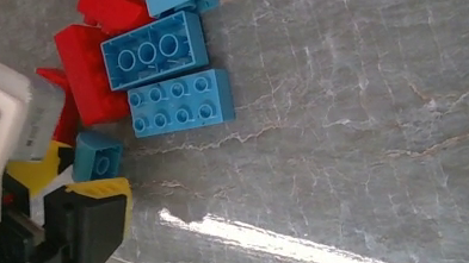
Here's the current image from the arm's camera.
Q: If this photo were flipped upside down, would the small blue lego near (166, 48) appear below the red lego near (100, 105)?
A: yes
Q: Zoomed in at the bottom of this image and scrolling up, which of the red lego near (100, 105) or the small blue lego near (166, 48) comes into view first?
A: the red lego
